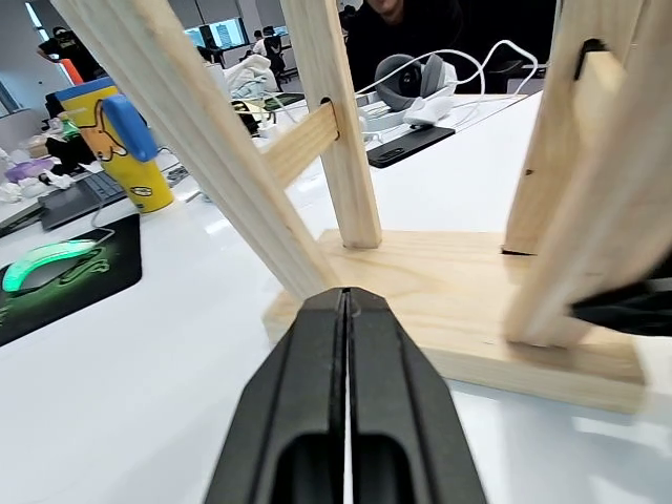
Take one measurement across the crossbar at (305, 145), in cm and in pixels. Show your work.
Real span ≈ 2.1 cm
Endpoints: (293, 128), (315, 158)
Apparent span = sqrt((315 - 293)^2 + (158 - 128)^2) = 37 px
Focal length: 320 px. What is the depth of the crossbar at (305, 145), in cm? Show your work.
Distance = focal length * real span / apparent span = 320 * 2.1 / 37 = 18.2 cm
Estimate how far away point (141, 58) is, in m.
0.11
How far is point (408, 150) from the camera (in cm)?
52.8
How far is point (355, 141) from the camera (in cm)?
23.4
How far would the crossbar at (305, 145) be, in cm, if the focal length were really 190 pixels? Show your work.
Distance = focal length * real span / apparent span = 190 * 2.1 / 37 = 10.8 cm
